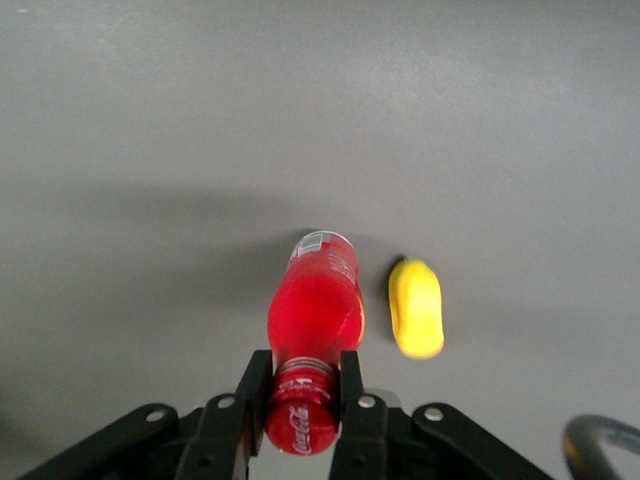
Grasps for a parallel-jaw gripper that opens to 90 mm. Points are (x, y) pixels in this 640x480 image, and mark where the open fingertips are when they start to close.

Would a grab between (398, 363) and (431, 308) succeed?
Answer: No

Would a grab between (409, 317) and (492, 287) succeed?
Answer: No

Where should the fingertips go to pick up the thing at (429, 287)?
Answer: [[377, 305], [447, 299]]

